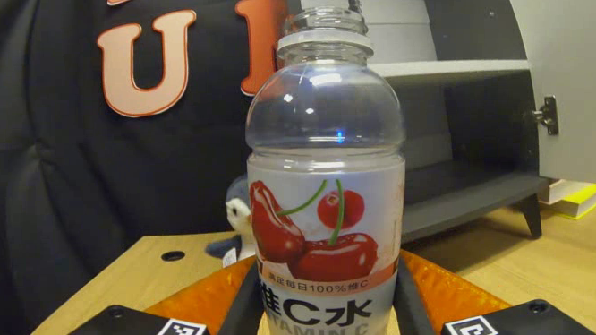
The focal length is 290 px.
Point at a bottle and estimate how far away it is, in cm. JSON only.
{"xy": [324, 114], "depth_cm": 9.3}
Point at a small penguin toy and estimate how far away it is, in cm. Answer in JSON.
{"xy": [237, 205], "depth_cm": 32.2}
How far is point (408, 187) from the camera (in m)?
0.441
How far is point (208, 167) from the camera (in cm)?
68.3
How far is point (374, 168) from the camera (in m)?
0.092
